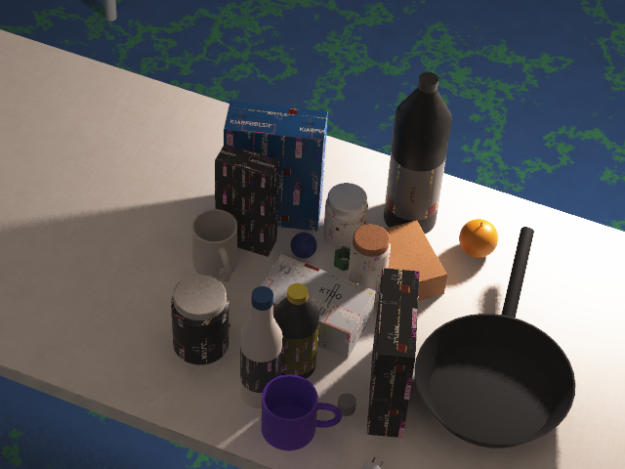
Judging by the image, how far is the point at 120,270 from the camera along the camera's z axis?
2.356m

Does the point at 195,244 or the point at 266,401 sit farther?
the point at 195,244

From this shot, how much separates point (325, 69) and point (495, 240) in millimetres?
1348

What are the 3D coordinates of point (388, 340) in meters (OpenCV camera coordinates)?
(0.105, 0.146, 2.037)

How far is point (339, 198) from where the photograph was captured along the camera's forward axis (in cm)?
234.6

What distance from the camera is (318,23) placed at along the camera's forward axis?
374.3 centimetres

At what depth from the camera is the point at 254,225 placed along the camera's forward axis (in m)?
2.341

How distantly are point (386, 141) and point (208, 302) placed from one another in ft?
4.555

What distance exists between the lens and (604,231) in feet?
8.053

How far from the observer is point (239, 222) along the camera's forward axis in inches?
92.46

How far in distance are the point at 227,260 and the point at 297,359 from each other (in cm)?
20.7

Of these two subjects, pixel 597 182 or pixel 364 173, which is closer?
pixel 364 173

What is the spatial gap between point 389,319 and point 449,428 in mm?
196

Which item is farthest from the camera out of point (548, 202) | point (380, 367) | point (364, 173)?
point (548, 202)

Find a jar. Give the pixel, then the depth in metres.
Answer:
[344, 214], 2.336 metres

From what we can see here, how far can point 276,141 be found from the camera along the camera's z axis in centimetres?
228.2

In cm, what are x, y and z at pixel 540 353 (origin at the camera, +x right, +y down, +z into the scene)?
(34.9, 18.1, 225.5)

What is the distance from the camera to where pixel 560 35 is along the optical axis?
12.308ft

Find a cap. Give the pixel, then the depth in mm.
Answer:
[347,404], 2175 mm
